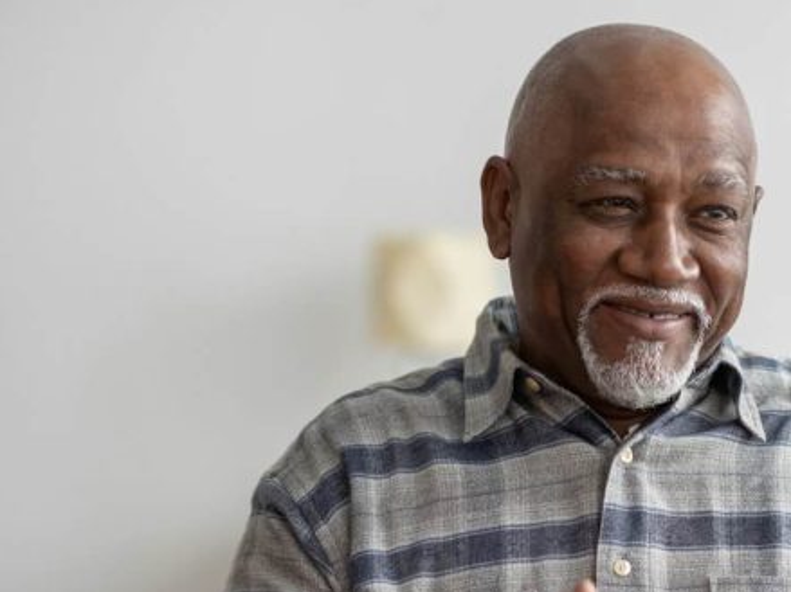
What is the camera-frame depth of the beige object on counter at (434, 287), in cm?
357.6
